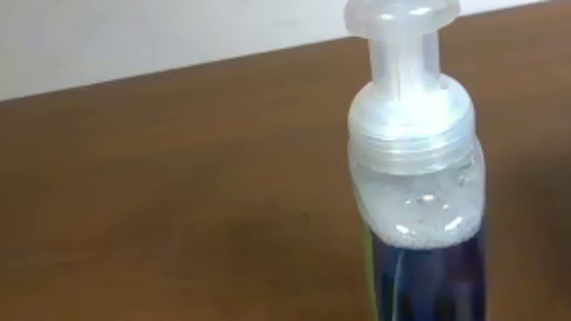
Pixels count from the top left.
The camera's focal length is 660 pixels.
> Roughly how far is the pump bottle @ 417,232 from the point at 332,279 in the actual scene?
132 mm
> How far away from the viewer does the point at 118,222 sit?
430 mm
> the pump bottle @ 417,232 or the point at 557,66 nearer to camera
The pump bottle @ 417,232
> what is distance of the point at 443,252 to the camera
232 mm
